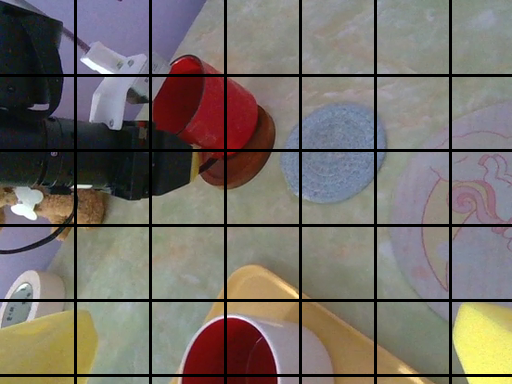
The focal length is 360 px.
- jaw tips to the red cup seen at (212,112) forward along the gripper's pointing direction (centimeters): 27.5
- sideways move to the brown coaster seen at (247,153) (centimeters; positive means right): -2.5
